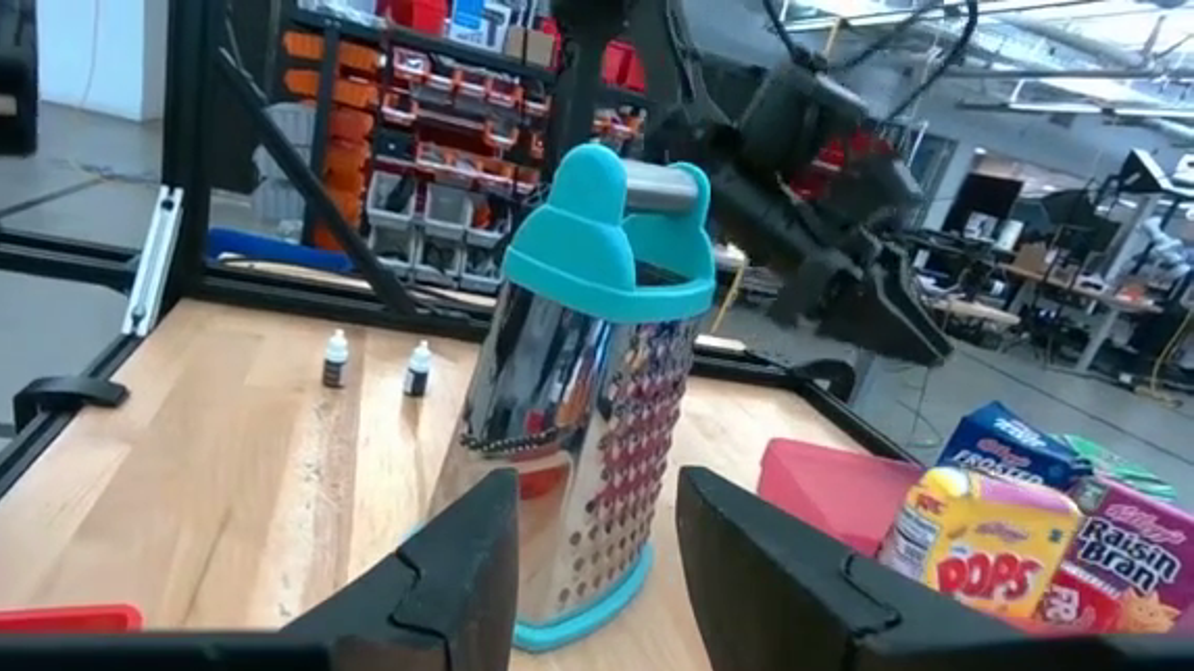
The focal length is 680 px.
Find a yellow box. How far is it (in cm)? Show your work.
Position in the image: (982, 530)
Opposite edges: (907, 497), (1053, 568)
Apparent size = √((1053 - 907)² + (568 - 497)²) = 162 px
Physical size ≈ 8.6 cm
Distance from the camera = focal length × physical size / apparent size = 680 × 8.6 / 162 = 36.1 cm
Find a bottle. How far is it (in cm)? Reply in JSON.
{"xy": [417, 365], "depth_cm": 59.1}
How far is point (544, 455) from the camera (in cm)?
33.7
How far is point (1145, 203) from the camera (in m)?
4.633
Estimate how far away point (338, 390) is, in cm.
57.4
